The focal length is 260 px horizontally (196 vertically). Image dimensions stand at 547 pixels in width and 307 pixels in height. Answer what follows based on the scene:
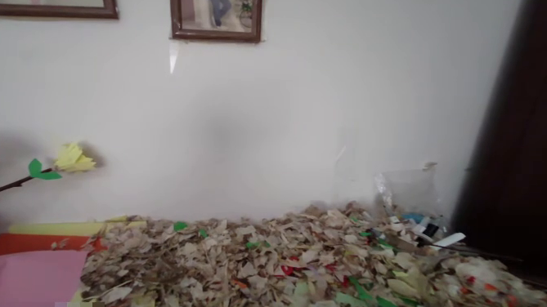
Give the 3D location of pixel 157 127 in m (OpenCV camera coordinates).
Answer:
(-0.223, -0.067, 0.466)

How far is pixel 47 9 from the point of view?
337 mm

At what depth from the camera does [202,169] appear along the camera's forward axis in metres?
0.524

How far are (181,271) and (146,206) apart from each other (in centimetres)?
17.9

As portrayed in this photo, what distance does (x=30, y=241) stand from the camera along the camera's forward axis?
415 millimetres

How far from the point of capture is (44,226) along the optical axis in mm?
446

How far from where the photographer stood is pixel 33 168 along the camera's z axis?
36.5 cm

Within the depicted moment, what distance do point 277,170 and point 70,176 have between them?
16.47 inches

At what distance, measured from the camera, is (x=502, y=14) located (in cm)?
61.0

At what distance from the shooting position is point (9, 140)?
38.5 centimetres

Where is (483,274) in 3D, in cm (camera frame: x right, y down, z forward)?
(34.7, 27.2, 51.1)

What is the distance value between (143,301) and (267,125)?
1.464ft

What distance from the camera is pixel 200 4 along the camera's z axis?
0.405 m

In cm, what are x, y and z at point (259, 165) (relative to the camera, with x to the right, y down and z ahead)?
(-3.3, 3.5, 55.8)

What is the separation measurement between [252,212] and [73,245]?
367mm

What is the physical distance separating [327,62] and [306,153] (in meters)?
0.240

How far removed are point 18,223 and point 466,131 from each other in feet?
3.318

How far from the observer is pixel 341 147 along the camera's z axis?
1.994 feet
